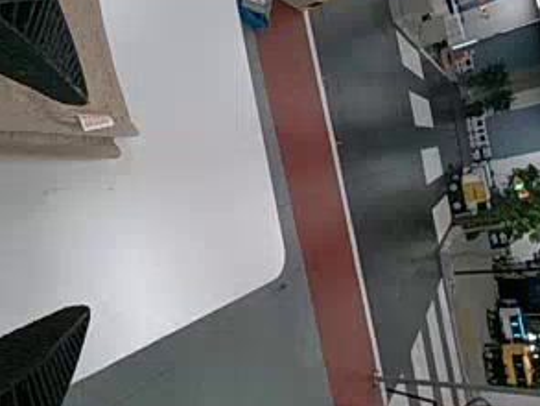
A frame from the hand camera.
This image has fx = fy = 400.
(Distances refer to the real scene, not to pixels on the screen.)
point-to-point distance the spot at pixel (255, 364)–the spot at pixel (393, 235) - 2.86 m.
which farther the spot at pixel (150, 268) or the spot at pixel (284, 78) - The spot at pixel (284, 78).
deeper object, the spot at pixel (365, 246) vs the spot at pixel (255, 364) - The spot at pixel (365, 246).
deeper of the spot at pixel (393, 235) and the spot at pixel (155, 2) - The spot at pixel (393, 235).
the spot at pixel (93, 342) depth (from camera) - 0.29 m.
